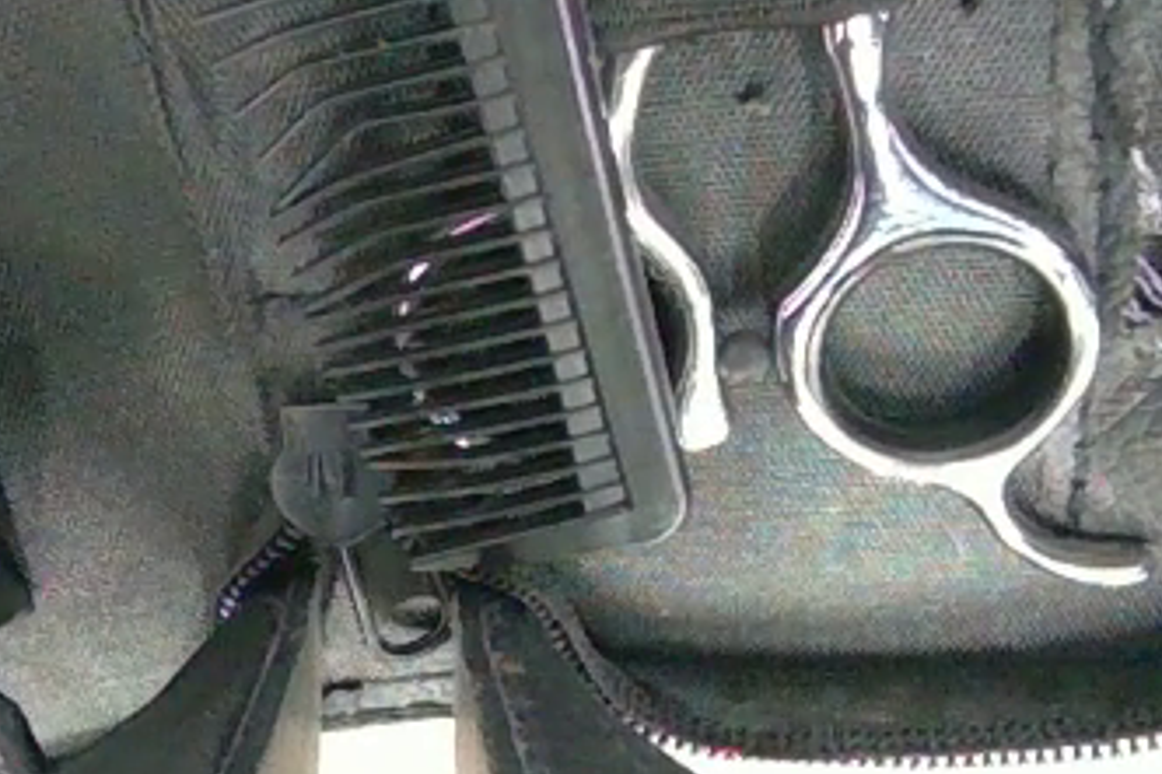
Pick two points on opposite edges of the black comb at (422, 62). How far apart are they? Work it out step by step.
Actual size ≈ 2.8 cm
Endpoints: (210, 114), (584, 24)
Size in the image = √((584 − 210)² + (114 − 24)²) = 385 px
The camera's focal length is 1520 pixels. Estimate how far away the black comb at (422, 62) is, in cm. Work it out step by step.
Distance = focal length × actual size ÷ size in the image = 1520 × 2.8 ÷ 385 = 11.1 cm
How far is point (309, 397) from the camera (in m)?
0.128
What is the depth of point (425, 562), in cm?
13.3
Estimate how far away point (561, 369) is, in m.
0.119
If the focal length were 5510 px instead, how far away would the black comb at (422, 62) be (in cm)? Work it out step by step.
Distance = focal length × actual size ÷ size in the image = 5510 × 2.8 ÷ 385 = 40.1 cm
